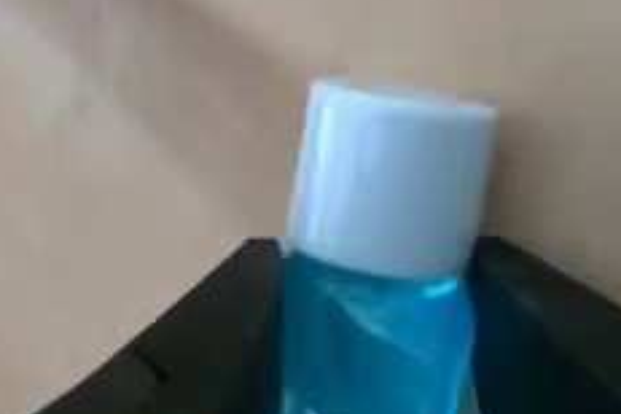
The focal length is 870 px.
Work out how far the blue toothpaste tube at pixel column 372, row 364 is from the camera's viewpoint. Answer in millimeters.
100 mm

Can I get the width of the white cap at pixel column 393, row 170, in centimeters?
2.3 cm

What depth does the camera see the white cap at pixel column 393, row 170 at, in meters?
0.101 m

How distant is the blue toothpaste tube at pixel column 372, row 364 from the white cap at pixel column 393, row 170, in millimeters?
22 mm

